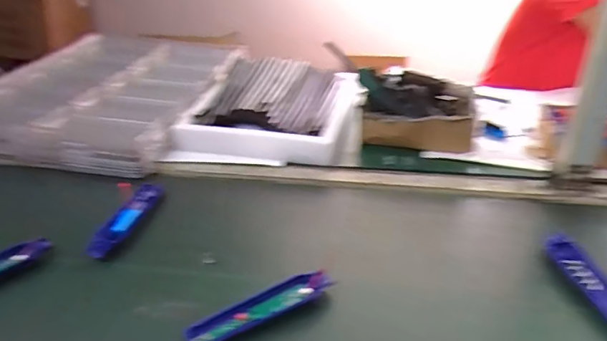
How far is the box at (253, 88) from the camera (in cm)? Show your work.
Opposite edges: (171, 127), (361, 135)
Real span ~ 37.7 cm
Apparent span = sqrt((361 - 171)**2 + (135 - 127)**2) = 190 px
Focal length ~ 470 px
Distance from the camera = focal length * real span / apparent span = 470 * 37.7 / 190 = 93.3 cm
